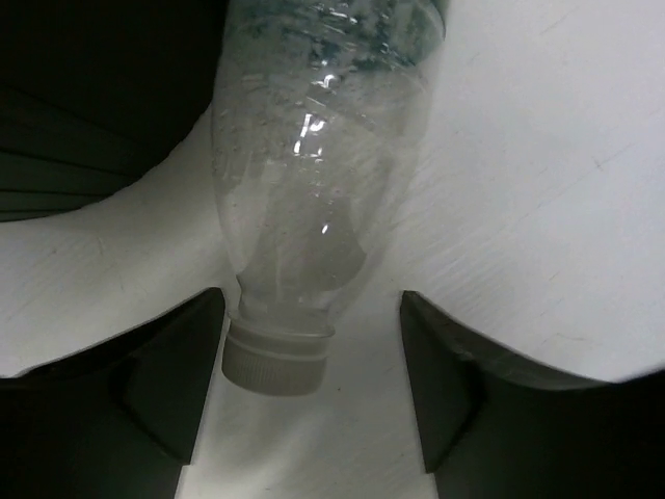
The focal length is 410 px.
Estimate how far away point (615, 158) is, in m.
0.152
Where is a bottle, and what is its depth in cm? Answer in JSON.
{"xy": [324, 80], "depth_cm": 10.0}
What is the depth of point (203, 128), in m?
0.152
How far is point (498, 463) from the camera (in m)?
0.065
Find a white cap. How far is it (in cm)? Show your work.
Pixel: (266, 363)
Opposite edges: (224, 352), (324, 368)
Size in the image = sqrt((324 - 224)^2 + (368 - 352)^2) = 101 px
True size: about 2.8 cm
Distance = focal length * true size / size in the image = 410 * 2.8 / 101 = 11.4 cm
